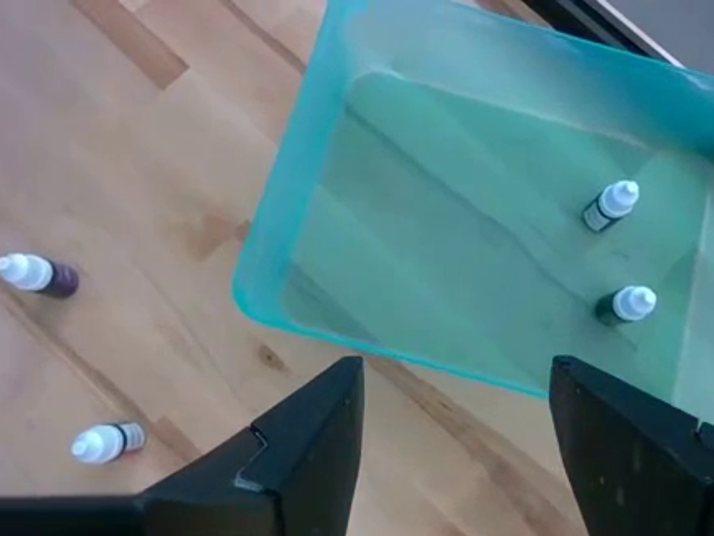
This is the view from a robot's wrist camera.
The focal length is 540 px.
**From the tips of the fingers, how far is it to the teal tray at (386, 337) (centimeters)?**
roughly 20.1 centimetres

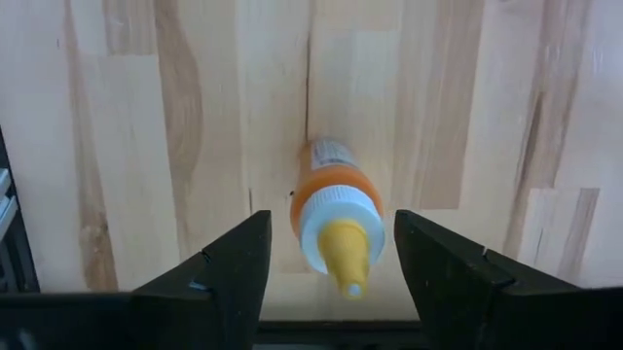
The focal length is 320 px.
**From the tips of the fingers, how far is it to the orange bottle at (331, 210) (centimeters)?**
roughly 1.4 centimetres

